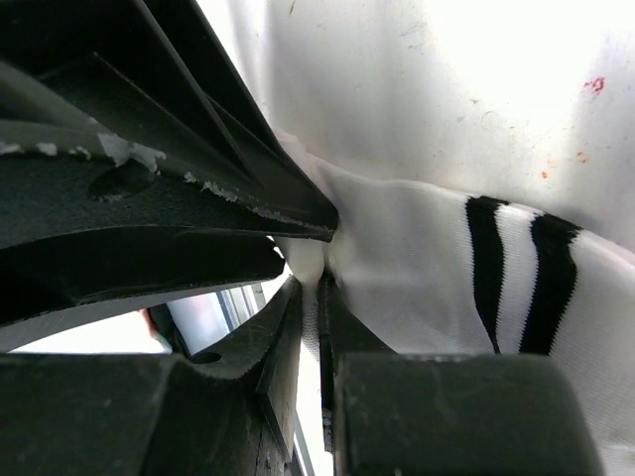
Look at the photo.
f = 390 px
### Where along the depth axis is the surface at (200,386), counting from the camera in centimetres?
About 4.4 centimetres

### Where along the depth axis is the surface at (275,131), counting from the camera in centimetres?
About 14.2 centimetres

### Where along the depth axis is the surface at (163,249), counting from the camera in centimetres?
About 10.3 centimetres

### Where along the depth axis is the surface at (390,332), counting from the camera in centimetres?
About 13.4 centimetres

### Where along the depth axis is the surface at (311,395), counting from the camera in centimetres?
About 25.1 centimetres

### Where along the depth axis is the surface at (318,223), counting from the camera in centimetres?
About 11.5 centimetres

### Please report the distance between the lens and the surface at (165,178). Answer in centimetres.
About 6.1 centimetres

